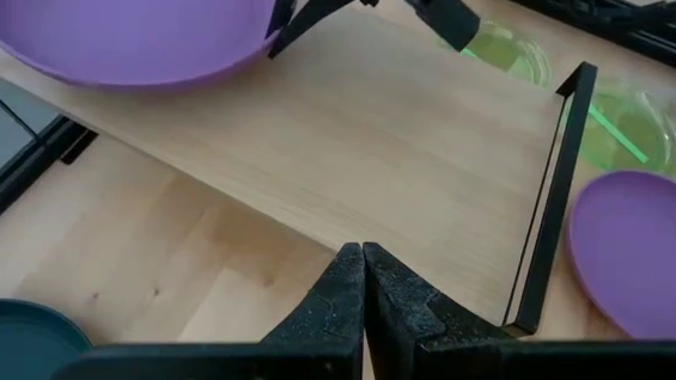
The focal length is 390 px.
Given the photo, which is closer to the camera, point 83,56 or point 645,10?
point 83,56

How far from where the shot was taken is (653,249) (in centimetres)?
40.9

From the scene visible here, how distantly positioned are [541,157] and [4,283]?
0.444 meters

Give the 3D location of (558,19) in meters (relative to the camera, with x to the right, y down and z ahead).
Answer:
(0.323, -0.251, 0.570)

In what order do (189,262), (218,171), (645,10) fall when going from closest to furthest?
(218,171)
(189,262)
(645,10)

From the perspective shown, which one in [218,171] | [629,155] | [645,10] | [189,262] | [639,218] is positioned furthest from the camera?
[645,10]

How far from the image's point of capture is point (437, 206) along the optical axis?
246 mm

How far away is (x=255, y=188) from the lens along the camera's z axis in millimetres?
237

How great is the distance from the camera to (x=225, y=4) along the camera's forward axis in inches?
10.91

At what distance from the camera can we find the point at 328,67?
11.22 inches

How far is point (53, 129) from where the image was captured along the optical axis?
37.4 centimetres

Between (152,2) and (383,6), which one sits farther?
(383,6)

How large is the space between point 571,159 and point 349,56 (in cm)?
16.5

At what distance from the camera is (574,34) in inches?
22.04

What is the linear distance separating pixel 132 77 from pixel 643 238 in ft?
1.648

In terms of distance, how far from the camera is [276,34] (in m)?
0.240

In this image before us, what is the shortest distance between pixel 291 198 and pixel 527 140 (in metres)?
0.173

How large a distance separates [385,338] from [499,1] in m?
0.629

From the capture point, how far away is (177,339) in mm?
322

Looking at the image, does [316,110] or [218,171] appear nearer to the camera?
[218,171]

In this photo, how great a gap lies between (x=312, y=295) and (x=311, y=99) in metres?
0.217

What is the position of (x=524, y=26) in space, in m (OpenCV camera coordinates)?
(0.267, -0.234, 0.555)

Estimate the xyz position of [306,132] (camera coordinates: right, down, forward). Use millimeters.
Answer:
(-21, -39, 259)
